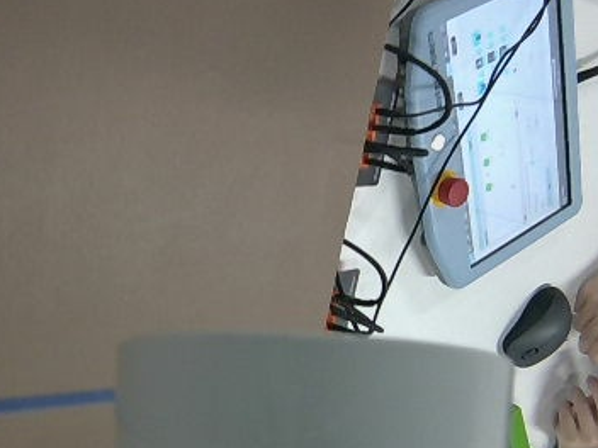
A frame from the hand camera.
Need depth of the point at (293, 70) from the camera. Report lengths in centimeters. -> 53.9
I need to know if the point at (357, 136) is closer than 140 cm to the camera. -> yes
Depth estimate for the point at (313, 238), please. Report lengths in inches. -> 23.3
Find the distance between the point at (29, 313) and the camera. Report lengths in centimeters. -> 46.5
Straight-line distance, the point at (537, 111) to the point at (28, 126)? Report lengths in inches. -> 22.3
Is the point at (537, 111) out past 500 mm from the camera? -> yes
